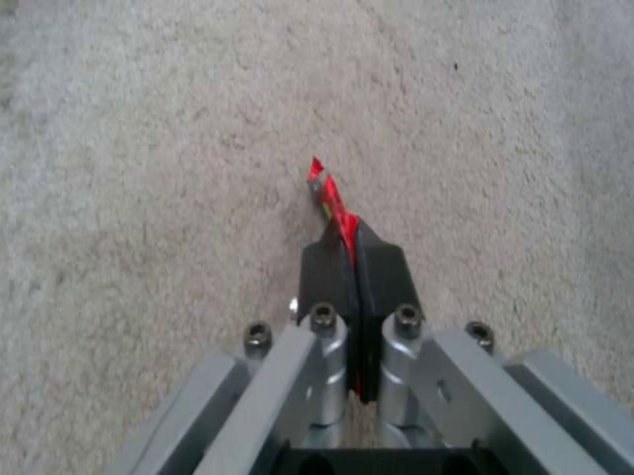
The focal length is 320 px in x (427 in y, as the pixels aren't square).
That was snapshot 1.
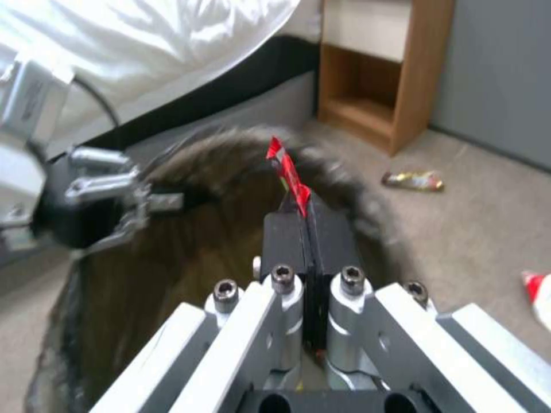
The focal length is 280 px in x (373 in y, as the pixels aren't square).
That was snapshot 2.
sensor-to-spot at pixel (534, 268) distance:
702 mm
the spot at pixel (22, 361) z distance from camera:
583 mm
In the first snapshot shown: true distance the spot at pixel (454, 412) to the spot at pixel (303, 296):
49 mm
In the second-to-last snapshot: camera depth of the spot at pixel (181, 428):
68 mm
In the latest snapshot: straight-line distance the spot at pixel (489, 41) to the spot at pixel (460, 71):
117 mm
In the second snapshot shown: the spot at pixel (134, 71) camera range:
727 mm
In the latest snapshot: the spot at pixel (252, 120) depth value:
1049 mm
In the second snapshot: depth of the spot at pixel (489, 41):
1001 mm
